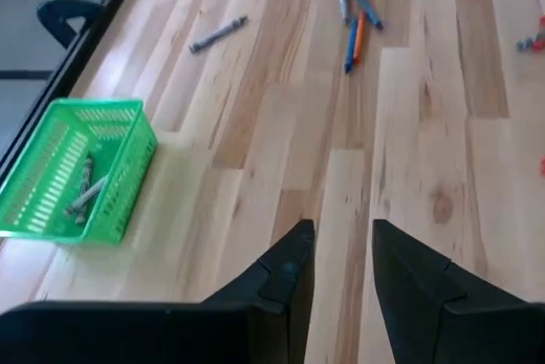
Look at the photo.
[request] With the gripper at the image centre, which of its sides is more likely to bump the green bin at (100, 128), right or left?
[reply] left
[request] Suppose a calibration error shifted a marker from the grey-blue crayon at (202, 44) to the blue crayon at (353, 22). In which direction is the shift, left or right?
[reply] right
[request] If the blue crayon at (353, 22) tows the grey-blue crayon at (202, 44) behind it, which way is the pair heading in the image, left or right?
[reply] right
